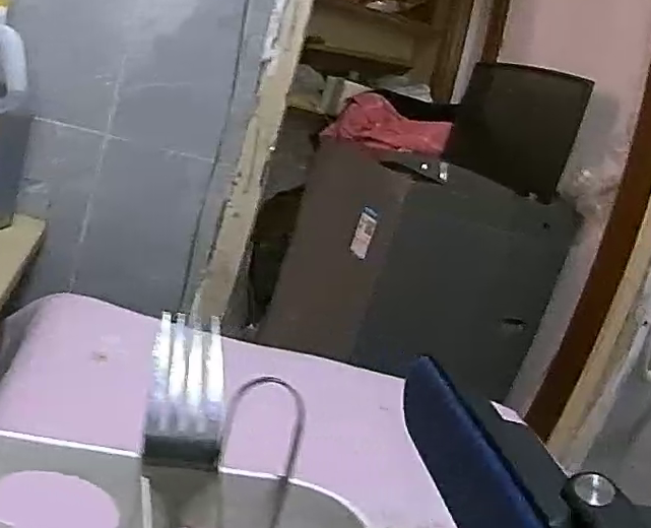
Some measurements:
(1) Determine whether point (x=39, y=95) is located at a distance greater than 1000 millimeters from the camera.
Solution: No.
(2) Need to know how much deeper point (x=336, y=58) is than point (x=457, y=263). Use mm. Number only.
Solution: 676
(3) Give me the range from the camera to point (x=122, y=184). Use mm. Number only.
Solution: 714
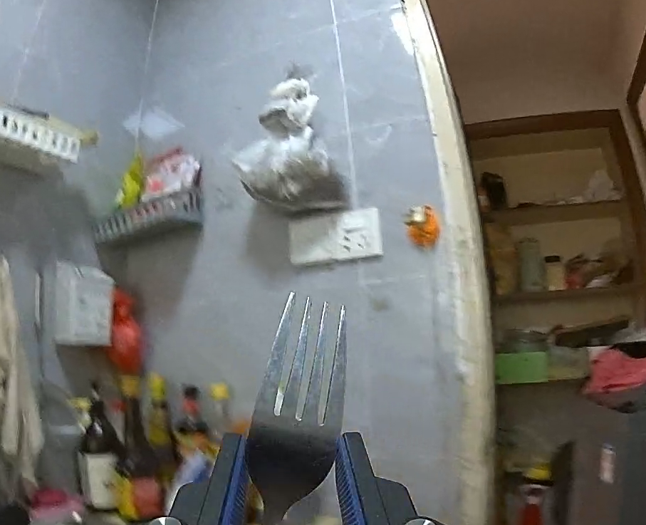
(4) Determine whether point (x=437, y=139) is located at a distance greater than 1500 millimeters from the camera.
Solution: No.
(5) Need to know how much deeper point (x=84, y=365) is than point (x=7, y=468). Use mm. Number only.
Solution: 236
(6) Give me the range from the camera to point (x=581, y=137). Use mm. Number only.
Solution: 1831
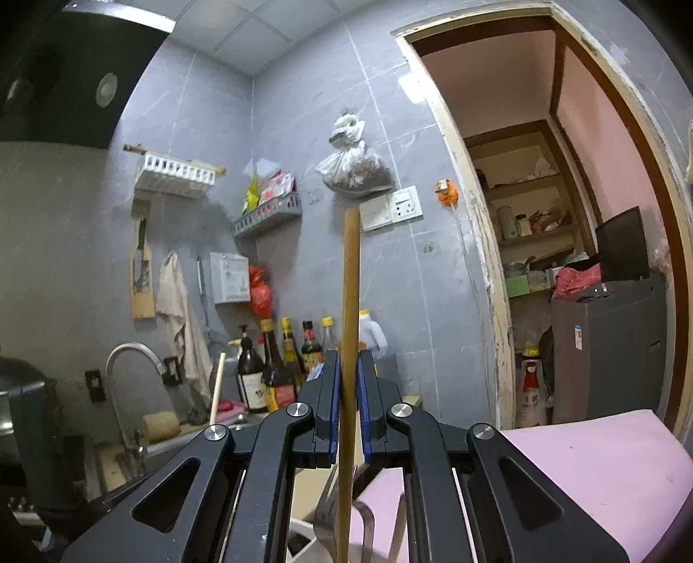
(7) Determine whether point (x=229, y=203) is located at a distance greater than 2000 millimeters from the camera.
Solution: No.
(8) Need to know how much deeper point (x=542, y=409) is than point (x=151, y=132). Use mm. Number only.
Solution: 513
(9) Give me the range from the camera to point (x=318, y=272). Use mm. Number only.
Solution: 830
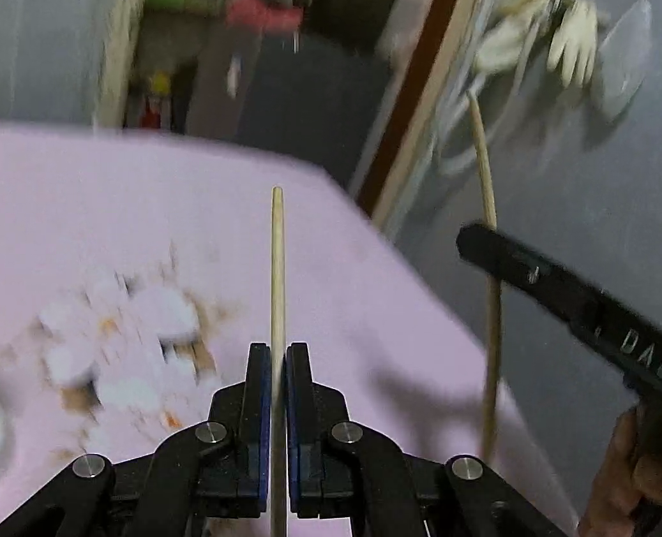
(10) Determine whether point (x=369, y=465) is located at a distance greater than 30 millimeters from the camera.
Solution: Yes.
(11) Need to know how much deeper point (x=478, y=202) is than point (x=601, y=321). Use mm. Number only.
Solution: 829
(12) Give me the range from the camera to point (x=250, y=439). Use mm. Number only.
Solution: 79
